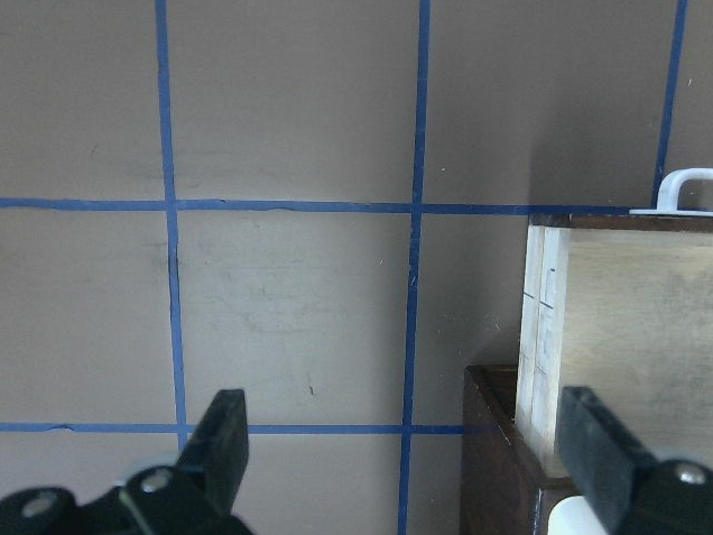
**For this image, determine the depth of the point at (370, 302). Report lengths in centimeters.**
53.1 centimetres.

**For this image, determine the depth of the point at (539, 477). Report lengths in centimeters.**
35.1 centimetres.

**For this image, determine the depth of the point at (204, 377). Report lengths in centimeters.**
54.3 centimetres.

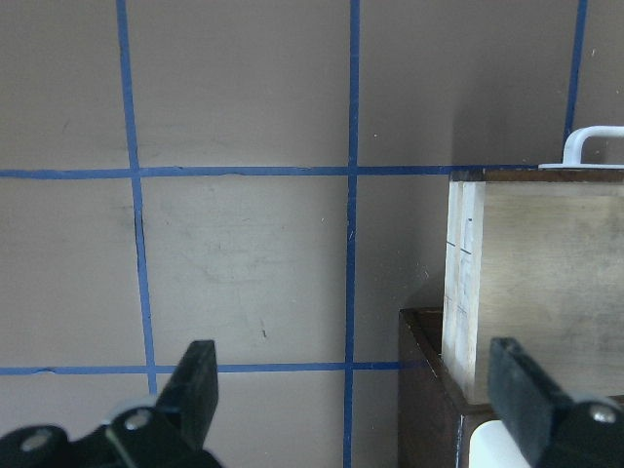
**For this image, determine the depth of the point at (35, 133). Report lengths in centimeters.**
48.6 centimetres.

**For this image, determine the depth of the point at (578, 344). Report lengths in centimeters.**
41.7 centimetres.

**For this image, determine the depth of the point at (121, 70). Report lengths in centimeters.**
47.6 centimetres.

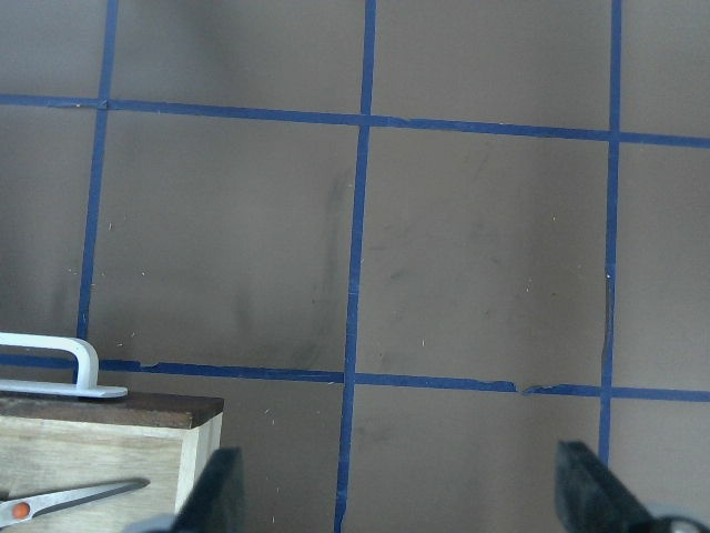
**For this image, determine the depth of the point at (544, 334). Report lengths in centimeters.**
47.5 centimetres.

**For this image, determine the depth of the point at (391, 303). Report lengths in centimeters.**
47.3 centimetres.

**For this image, determine the depth of the point at (536, 171). Report lengths in centimeters.**
48.0 centimetres.

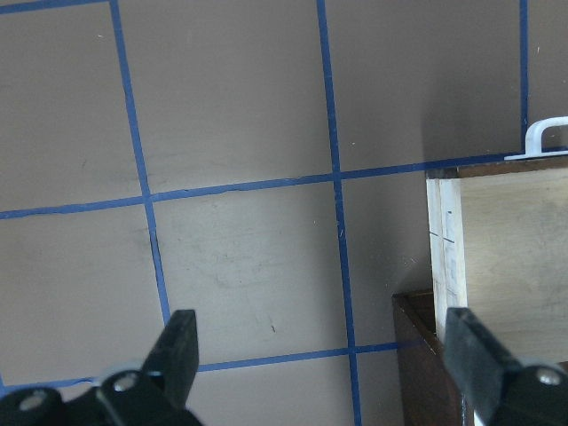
**For this image, determine the depth of the point at (87, 176). Report lengths in centimeters.**
51.0 centimetres.

**For this image, determine the depth of the point at (167, 287). Report lengths in centimeters.**
53.6 centimetres.

**For this image, determine the depth of the point at (314, 175). Report lengths in centimeters.**
51.8 centimetres.

